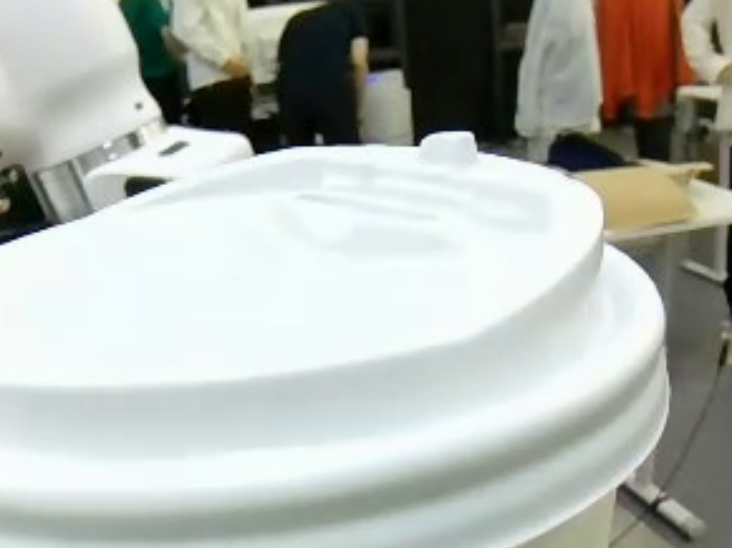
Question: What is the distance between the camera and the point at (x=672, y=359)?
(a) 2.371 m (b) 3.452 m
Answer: b

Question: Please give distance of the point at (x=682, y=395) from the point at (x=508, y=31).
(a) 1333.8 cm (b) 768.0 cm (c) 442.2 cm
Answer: c

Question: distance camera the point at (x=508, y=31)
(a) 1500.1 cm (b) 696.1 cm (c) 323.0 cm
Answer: b

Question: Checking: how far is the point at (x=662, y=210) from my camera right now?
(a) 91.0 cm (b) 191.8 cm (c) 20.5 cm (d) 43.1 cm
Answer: b

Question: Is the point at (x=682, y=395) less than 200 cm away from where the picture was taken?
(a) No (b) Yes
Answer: a

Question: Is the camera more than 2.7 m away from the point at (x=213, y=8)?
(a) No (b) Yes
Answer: b

